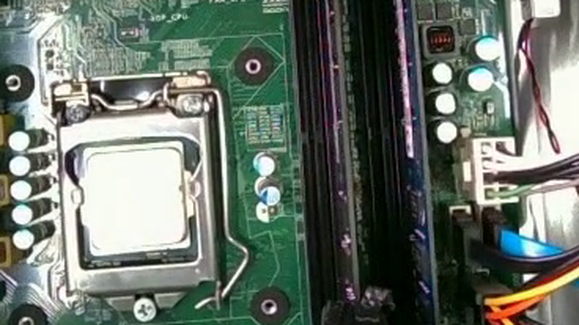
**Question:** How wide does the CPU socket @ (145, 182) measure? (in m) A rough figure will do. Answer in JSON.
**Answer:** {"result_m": 0.05}

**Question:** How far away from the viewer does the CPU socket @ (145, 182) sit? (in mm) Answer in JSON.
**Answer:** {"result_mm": 189}

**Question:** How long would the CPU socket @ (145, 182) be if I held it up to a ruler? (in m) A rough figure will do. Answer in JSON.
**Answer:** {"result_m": 0.07}

